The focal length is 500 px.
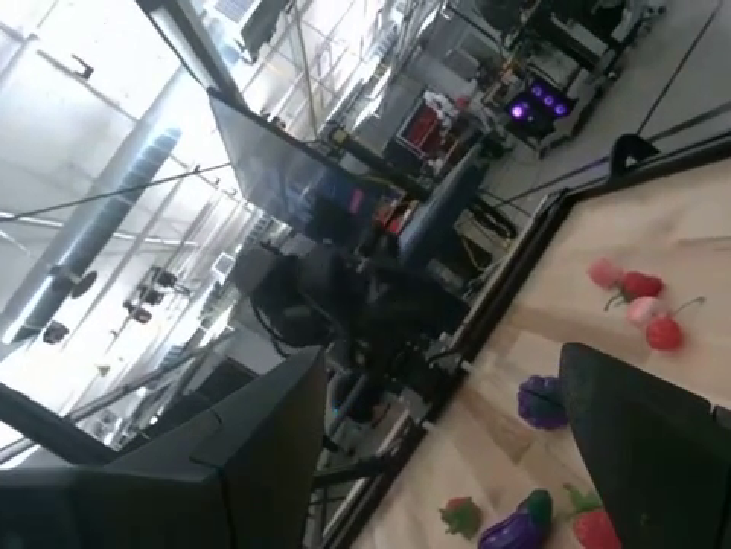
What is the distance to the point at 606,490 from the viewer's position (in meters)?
0.09

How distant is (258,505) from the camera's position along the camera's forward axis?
70 millimetres

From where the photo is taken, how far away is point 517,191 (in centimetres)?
472.1

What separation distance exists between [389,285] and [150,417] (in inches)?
175.88

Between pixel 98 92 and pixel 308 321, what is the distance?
3553 millimetres

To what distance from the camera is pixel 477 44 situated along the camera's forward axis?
15.516 ft

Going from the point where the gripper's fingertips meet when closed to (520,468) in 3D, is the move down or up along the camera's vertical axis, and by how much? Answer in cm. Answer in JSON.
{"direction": "down", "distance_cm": 16.5}

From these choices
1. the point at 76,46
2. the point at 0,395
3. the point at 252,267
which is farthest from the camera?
the point at 76,46

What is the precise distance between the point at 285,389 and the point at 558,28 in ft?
17.02

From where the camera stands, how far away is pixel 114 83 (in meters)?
3.49

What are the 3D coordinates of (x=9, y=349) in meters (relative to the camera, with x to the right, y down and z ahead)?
(-2.474, 0.526, 3.593)

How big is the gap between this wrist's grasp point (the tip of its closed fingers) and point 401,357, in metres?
0.67

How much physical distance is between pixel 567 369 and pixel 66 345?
4.86 m

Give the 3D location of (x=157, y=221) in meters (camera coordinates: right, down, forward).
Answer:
(-1.826, -0.463, 4.486)

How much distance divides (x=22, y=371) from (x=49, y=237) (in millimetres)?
1084

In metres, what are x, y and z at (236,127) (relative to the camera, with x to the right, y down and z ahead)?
(-0.301, -0.347, 1.189)

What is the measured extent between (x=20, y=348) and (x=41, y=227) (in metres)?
0.87

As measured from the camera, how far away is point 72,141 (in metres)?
3.45

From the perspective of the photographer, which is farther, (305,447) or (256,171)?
(256,171)

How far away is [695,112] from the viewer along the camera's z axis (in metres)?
2.44

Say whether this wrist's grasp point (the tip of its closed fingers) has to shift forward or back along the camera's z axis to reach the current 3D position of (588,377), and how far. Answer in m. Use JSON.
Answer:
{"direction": "back", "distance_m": 0.018}

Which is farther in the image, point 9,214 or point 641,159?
point 9,214

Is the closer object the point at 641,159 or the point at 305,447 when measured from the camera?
the point at 305,447

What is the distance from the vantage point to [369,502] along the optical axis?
75.3 centimetres

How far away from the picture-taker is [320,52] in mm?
4654

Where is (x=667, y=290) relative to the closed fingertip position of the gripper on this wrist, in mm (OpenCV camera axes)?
(246, -5, 305)

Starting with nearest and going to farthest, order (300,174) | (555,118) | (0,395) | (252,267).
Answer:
(252,267)
(0,395)
(300,174)
(555,118)
